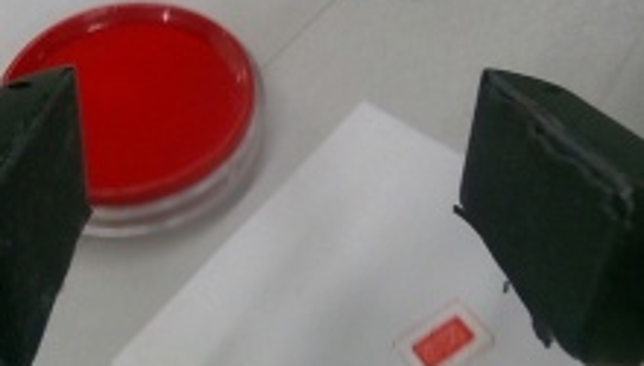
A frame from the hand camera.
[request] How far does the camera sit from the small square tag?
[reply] 15.8 centimetres
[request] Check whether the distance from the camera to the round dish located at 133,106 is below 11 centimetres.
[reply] no
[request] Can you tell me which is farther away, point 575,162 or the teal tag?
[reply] teal tag not found
